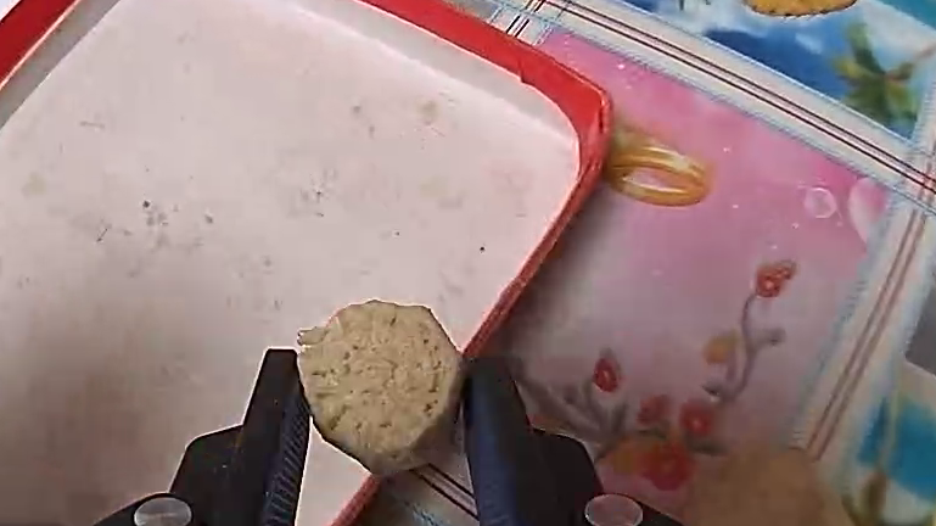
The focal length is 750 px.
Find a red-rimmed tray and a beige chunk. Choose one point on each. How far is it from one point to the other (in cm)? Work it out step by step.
Red-rimmed tray: pixel (214, 136), depth ≈ 24.0 cm
Beige chunk: pixel (384, 367), depth ≈ 11.0 cm
Difference in the image plane ≈ 6.9 cm
Depth difference = 24.0 - 11.0 = 13.0 cm
Total distance = √(difference in the image plane² + depth difference²) = √(6.9² + 13.0²) = 14.7 cm
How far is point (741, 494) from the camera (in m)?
0.14
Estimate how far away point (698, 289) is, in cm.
18.9
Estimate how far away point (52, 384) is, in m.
0.21
